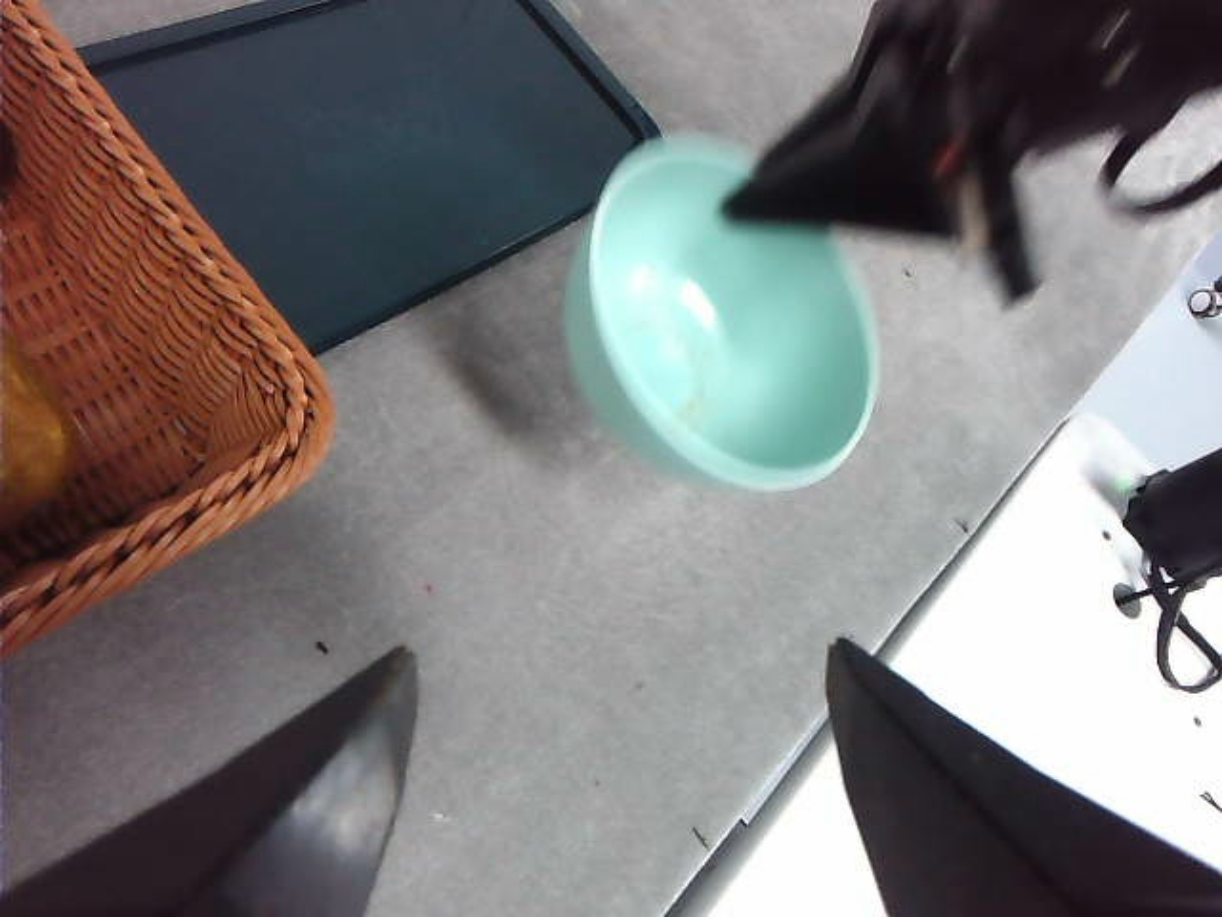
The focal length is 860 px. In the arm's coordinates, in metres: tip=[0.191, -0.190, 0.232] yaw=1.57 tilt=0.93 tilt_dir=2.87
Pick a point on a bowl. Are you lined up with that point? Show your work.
Bowl: at (722, 344)
Going straight down, the gripper lands at: (422, 842)
Gap right in the picture ≈ 0.098 m
Gap up in the picture ≈ 0.192 m
Picture right, in the arm's axes = (cos(yaw), sin(yaw)) = (cos(1.57), sin(1.57)) = (0.001, 1.000)
Picture up, in the arm's axes = (-sin(yaw), cos(yaw)) = (-1.000, 0.001)
Move = gap right * picture right + gap up * picture up = 0.098 * (0.001, 1.000) + 0.192 * (-1.000, 0.001) = (-0.192, 0.098) m
New position = tip + move = (0.191, -0.190) + (-0.192, 0.098) = (-0.001, -0.092) m
Length of the move = sqrt((-0.192)^2 + 0.098^2) = 0.216 m
Lined up (within 0.02 m)? 0.216 >= 0.02, so no
